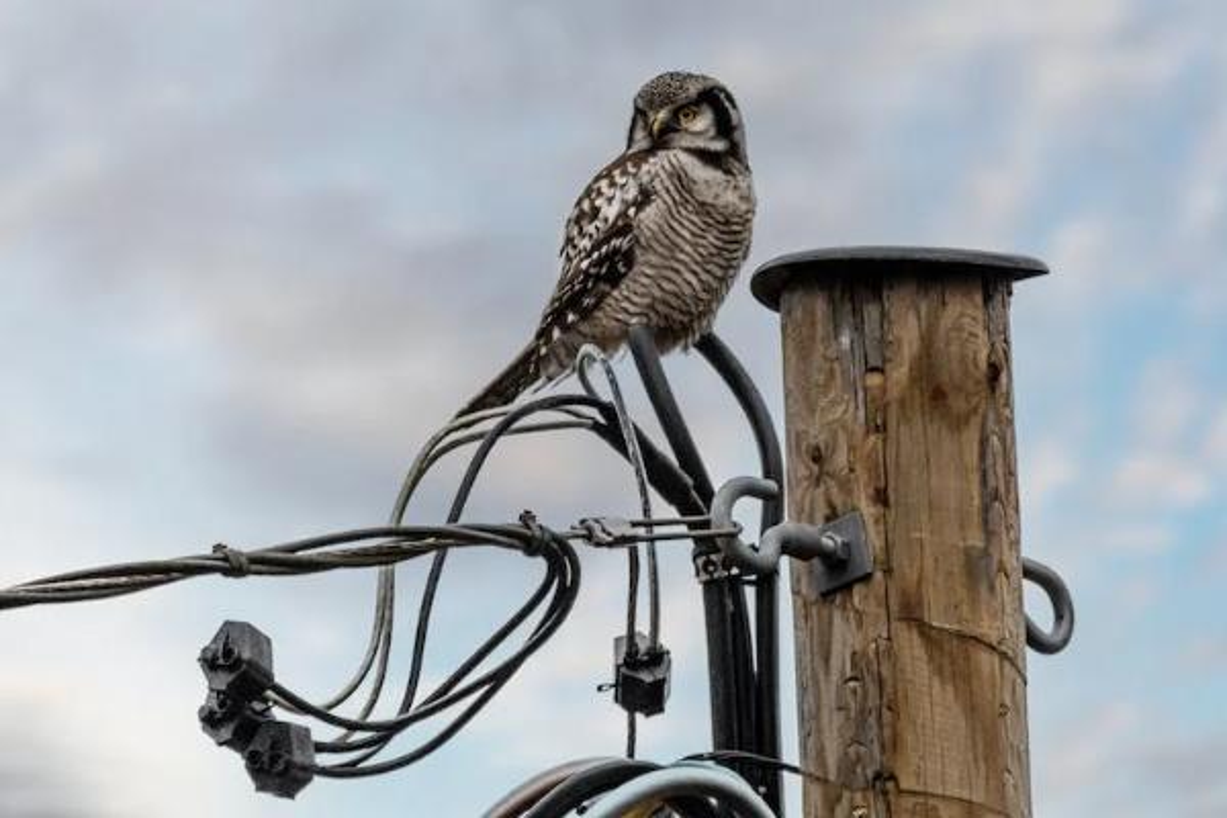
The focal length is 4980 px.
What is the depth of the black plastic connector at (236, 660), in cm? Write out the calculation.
Endpoints: (237, 620), (237, 698)
Physical span ≈ 13.4 cm
Apparent span = 698 − 620 = 78 px
Depth = focal length × physical span ÷ apparent span = 4980 × 13.4 ÷ 78 = 855.5 cm
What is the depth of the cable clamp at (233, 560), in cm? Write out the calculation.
Endpoints: (212, 554), (246, 554)
Physical span ≈ 5.7 cm
Apparent span = 246 − 212 = 34 px
Depth = focal length × physical span ÷ apparent span = 4980 × 5.7 ÷ 34 = 834.9 cm
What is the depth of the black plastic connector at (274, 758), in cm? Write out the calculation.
Endpoints: (277, 719), (277, 797)
Physical span ≈ 13.7 cm
Apparent span = 797 − 719 = 78 px
Depth = focal length × physical span ÷ apparent span = 4980 × 13.7 ÷ 78 = 874.7 cm
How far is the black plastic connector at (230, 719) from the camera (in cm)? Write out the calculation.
Endpoints: (198, 717), (270, 717)
Physical span ≈ 12.7 cm
Apparent span = 270 − 198 = 72 px
Depth = focal length × physical span ÷ apparent span = 4980 × 12.7 ÷ 72 = 878.4 cm
